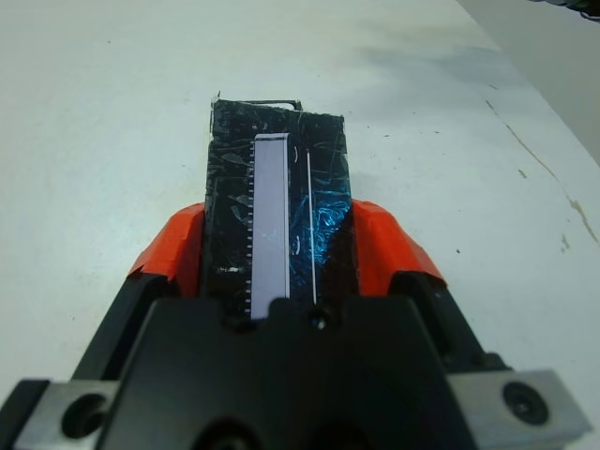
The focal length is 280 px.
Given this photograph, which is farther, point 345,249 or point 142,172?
point 142,172

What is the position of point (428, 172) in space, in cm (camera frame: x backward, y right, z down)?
(-18.2, 9.4, -4.1)

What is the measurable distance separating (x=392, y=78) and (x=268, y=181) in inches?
8.11

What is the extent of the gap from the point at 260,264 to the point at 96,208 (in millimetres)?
116

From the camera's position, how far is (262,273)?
0.102m

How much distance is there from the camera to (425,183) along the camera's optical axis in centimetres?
17.6

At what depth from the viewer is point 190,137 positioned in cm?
19.8

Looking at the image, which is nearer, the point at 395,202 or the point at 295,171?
the point at 295,171

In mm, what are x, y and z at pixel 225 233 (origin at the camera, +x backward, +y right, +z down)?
(-107, -22, -1)

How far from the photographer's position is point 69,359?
0.377 feet

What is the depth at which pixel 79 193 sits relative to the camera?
166 mm

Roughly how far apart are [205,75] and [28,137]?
0.463 ft

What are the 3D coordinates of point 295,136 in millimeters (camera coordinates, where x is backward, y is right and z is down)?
(-127, 6, -45)

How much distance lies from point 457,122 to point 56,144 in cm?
28.9

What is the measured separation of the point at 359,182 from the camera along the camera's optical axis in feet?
0.575

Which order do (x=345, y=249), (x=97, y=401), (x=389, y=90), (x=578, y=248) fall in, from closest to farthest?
(x=97, y=401), (x=345, y=249), (x=578, y=248), (x=389, y=90)

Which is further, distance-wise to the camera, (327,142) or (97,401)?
(327,142)

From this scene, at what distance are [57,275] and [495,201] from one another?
244mm

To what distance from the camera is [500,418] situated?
45 mm

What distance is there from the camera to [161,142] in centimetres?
19.3

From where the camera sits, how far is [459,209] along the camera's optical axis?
6.51 inches

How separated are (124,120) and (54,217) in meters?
0.092

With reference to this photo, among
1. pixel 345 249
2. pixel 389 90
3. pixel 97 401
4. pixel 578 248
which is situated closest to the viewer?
pixel 97 401
